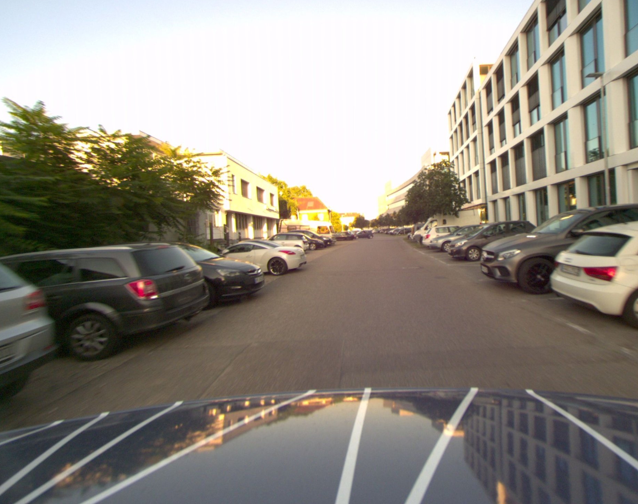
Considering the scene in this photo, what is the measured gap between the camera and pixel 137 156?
9408 millimetres

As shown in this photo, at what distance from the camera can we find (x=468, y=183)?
3309 centimetres

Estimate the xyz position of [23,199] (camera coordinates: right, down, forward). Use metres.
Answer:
(-5.73, -1.08, 7.23)

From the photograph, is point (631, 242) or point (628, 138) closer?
point (631, 242)

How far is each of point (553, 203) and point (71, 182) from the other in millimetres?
20234

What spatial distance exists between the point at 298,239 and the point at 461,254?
40.1 ft

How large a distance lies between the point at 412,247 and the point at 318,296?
55.7 ft

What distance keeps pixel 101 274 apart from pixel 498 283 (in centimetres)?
696

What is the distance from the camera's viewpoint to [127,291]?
4591 millimetres

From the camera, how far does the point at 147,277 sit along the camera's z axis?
497cm

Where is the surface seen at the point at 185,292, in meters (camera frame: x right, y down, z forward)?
(-2.00, 0.61, 5.39)

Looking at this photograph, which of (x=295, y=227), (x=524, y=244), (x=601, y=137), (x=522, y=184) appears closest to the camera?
(x=524, y=244)

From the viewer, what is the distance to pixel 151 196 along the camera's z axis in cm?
978

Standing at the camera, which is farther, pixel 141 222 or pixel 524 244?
pixel 141 222

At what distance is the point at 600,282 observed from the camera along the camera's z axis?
3.78 m

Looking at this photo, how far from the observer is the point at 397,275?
10813mm

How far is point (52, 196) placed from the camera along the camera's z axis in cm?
756

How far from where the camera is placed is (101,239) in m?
8.53

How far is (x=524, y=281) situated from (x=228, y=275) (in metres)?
6.19

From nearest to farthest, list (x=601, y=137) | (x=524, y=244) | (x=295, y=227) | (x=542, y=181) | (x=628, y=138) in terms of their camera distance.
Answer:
(x=524, y=244)
(x=628, y=138)
(x=601, y=137)
(x=542, y=181)
(x=295, y=227)

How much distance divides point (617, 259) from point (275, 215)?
1726 inches

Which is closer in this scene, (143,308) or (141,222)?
(143,308)

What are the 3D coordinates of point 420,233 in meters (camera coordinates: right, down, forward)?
(8.17, -1.42, 23.90)
